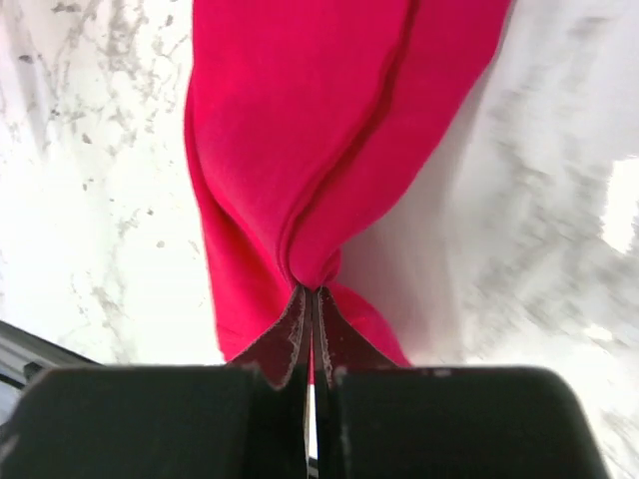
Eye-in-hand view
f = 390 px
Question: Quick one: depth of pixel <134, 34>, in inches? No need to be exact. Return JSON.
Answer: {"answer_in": 10}

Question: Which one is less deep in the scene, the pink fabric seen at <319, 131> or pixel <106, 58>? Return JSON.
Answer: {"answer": "pink fabric seen at <319, 131>"}

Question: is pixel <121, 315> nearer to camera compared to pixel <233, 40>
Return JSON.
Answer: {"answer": false}

